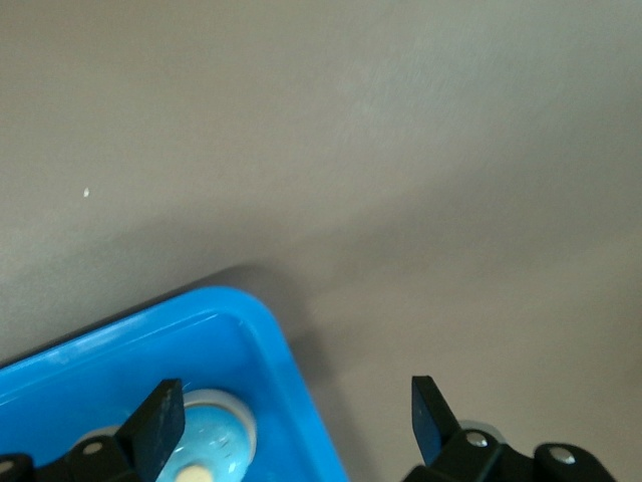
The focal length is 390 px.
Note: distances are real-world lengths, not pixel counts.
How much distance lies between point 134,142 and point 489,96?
0.702 ft

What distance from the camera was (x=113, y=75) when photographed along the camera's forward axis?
0.215 metres

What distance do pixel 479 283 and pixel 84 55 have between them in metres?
0.274

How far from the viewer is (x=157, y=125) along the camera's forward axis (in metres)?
0.222

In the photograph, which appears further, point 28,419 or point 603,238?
point 603,238

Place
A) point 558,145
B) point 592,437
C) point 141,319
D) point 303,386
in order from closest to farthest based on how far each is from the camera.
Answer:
1. point 141,319
2. point 303,386
3. point 558,145
4. point 592,437

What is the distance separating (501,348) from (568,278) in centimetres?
6.7

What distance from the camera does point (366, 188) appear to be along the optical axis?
0.240 m

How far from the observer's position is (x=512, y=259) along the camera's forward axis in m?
0.258

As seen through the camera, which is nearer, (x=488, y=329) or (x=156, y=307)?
(x=156, y=307)

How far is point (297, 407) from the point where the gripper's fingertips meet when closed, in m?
0.071

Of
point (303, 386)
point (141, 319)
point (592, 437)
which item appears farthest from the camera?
point (592, 437)

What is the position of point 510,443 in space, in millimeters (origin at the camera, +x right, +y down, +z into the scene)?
(137, 147, 282)

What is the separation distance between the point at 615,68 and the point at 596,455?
276 mm

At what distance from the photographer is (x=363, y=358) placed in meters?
0.259

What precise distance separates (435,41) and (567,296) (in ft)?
0.627

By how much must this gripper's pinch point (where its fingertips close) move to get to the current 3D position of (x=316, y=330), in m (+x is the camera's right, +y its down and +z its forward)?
(0.006, -0.003, 0.088)

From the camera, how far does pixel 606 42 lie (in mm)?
241

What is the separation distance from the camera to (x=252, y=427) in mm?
239

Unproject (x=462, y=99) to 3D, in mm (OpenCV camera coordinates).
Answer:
(86, -88, 237)

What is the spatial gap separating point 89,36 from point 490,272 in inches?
10.93

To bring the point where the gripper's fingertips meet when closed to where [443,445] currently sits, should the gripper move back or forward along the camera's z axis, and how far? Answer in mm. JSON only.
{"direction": "back", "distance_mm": 55}

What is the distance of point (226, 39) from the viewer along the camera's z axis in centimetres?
21.8

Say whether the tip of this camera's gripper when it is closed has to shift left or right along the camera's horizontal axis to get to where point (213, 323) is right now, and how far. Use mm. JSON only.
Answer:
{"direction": "left", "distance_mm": 57}

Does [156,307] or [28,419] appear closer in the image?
[156,307]

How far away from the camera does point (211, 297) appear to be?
0.210 metres

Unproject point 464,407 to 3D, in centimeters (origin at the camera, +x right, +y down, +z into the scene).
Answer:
(10.0, 11.6, 27.3)
